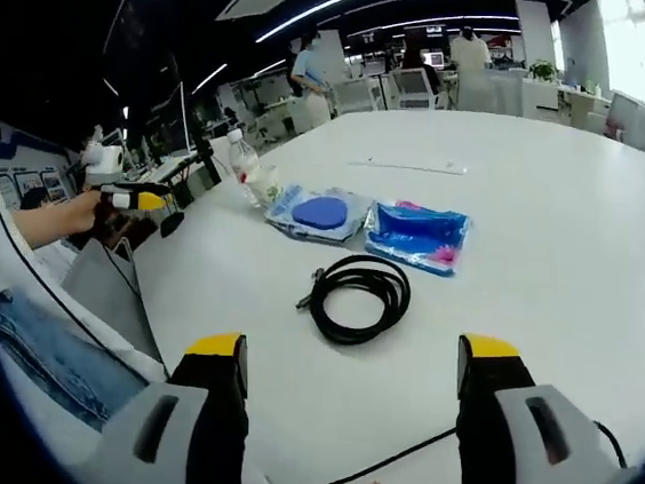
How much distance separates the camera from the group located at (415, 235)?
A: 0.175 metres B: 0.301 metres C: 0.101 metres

B

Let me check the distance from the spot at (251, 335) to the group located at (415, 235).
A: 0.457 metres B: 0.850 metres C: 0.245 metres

C

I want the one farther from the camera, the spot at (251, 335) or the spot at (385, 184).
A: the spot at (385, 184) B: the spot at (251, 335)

A

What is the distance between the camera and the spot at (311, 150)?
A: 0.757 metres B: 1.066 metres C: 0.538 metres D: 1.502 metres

A

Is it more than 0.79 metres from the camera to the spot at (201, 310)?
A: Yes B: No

B

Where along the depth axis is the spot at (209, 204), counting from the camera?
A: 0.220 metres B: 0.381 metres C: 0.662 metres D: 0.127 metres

C

